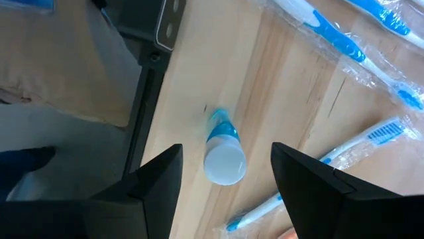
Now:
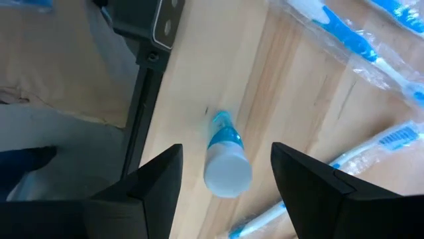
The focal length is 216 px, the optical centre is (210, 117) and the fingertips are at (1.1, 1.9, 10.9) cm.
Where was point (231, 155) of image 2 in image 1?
[228, 146]
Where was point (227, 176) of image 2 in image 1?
[223, 164]
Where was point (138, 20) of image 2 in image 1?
[142, 25]
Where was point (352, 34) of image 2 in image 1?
[341, 37]
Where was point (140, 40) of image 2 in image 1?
[143, 43]
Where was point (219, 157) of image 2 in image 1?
[217, 148]
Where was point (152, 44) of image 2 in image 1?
[154, 46]
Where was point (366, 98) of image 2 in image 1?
[355, 96]
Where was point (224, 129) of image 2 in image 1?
[222, 124]
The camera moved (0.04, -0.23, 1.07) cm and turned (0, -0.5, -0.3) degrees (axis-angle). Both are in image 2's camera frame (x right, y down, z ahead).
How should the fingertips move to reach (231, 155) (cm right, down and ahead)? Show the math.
In image 1: (228, 146)
Lens distortion: small
With the camera's turn undone = (228, 146) rotated by (0, 0.5, 0.3) degrees = (230, 146)
Disparity in y = 146 - 155 = -9 px, too small to triangulate
Depth ≈ 8.9 cm
Right of the camera = (x - centre x) × depth / focal length = (231 - 210) × 8.9 / 216 = 0.9 cm
Down from the camera = (y - centre y) × depth / focal length = (155 - 117) × 8.9 / 216 = 1.6 cm
Offset = (right, down, depth) - fingertips = (0.9, 1.6, 8.9) - (1.1, 1.9, 10.9) = (-0.2, -0.3, -2.0) cm
Between the fingers? yes
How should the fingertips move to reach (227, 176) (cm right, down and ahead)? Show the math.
In image 1: (223, 164)
Lens distortion: small
With the camera's turn undone = (223, 164) rotated by (0, 0.5, 0.3) degrees = (225, 164)
Disparity in y = 164 - 176 = -12 px
Pixels from centre = 164 - 117 = 47 px
Depth = (focal length × move down - pixels from centre × move ahead) / disparity = (216 × (-0.23) - 47 × 1.07) / (-12) = (-49.68 - 50.29) / (-12) = -99.97 / (-12) = 8.3 cm
Right of the camera = (x - centre x) × depth / focal length = (227 - 210) × 8.3 / 216 = 0.7 cm
Down from the camera = (y - centre y) × depth / focal length = (176 - 117) × 8.3 / 216 = 2.3 cm
Offset = (right, down, depth) - fingertips = (0.7, 2.3, 8.3) - (1.1, 1.9, 10.9) = (-0.4, 0.4, -2.6) cm
Between the fingers? maybe
